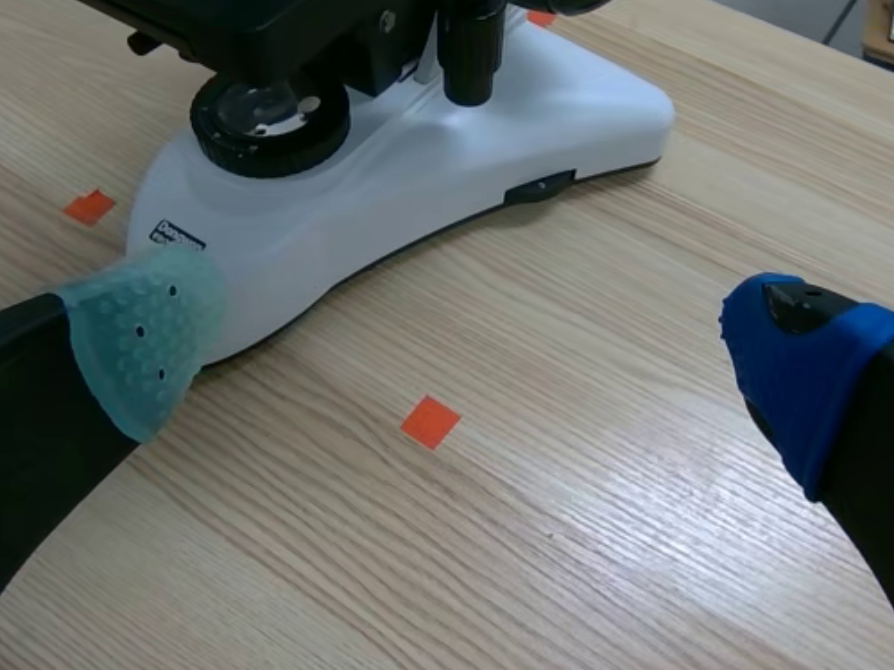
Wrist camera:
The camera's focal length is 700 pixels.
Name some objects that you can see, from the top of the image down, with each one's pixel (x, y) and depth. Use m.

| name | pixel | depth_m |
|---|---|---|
| orange tape square | [94, 206] | 0.361 |
| orange tape square | [430, 421] | 0.311 |

